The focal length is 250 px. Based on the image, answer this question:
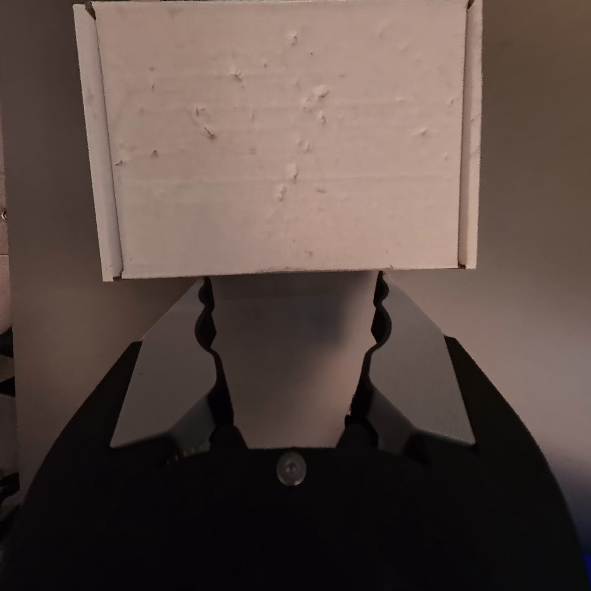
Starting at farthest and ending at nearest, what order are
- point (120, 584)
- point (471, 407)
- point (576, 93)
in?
point (576, 93) → point (471, 407) → point (120, 584)

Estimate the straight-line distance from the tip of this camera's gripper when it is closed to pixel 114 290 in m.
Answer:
0.12

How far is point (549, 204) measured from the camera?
157 mm

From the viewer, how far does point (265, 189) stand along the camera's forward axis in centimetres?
10.1

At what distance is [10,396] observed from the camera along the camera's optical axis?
274 mm

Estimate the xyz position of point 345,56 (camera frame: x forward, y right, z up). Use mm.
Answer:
(96, 19, 93)

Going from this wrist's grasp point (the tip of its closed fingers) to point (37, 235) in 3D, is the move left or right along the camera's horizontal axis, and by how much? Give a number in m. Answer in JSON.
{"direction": "left", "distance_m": 0.159}

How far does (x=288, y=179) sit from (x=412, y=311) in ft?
0.24

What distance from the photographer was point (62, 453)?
0.184 feet

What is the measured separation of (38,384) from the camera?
16.4 cm

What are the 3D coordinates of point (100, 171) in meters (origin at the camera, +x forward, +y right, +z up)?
(0.098, -0.077, 0.049)

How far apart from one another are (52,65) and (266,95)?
0.484 ft

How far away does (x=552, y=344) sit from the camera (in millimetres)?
168

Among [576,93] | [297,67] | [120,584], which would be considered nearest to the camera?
[120,584]

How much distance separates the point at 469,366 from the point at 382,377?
0.093ft

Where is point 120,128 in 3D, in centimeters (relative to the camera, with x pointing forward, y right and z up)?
(9.8, -6.9, 6.6)

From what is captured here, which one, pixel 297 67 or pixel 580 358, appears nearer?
pixel 297 67

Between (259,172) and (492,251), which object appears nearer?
(259,172)

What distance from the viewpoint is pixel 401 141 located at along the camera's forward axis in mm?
100

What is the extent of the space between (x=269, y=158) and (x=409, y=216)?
6.2cm

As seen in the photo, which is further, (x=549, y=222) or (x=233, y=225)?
(x=549, y=222)

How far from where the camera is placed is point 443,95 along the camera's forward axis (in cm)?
9.9

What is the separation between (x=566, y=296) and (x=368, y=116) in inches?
7.05

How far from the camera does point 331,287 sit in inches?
6.37

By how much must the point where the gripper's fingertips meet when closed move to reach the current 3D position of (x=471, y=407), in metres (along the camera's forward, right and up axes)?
(-0.088, 0.048, -0.043)

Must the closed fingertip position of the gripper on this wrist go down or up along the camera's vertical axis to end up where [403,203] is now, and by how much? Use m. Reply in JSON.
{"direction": "up", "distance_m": 0.025}

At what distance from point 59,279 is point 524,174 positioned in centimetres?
30.1
